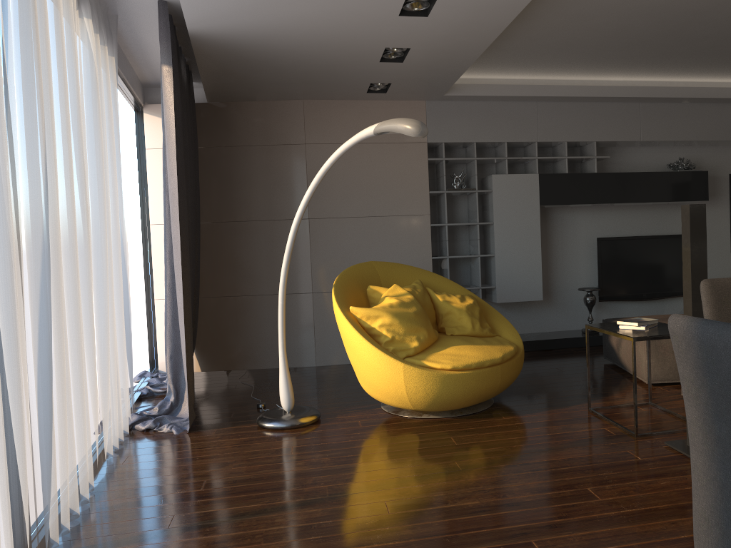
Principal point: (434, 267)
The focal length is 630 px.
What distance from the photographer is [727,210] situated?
7213 millimetres

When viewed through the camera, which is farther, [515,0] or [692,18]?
[692,18]

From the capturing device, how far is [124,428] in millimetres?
3864

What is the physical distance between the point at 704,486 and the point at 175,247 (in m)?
3.48

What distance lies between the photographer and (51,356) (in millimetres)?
2343

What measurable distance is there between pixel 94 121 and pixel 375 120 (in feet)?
9.71

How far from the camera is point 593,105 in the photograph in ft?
21.1

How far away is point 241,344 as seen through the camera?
19.3 feet

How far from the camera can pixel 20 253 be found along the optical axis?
7.17 ft

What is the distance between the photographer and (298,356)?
19.4ft

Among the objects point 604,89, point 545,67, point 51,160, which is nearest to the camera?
point 51,160

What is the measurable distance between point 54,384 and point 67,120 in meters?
1.15

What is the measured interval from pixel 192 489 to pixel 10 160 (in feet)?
5.52

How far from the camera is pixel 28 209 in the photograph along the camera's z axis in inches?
90.8

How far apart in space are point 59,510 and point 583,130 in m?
5.48

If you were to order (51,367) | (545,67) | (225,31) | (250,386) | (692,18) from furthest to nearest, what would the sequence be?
(545,67) → (250,386) → (692,18) → (225,31) → (51,367)

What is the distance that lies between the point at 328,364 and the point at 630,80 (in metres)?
4.15

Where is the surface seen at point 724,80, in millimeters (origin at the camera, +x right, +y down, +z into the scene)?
(3028, -1947, 6544)

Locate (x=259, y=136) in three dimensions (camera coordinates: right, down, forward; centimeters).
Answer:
(-162, -122, 583)

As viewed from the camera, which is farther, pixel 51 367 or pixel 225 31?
pixel 225 31

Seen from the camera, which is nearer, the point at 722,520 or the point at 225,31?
the point at 722,520

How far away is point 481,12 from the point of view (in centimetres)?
378

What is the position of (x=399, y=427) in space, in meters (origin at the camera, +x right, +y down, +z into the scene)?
(-0.22, 0.98, 3.85)
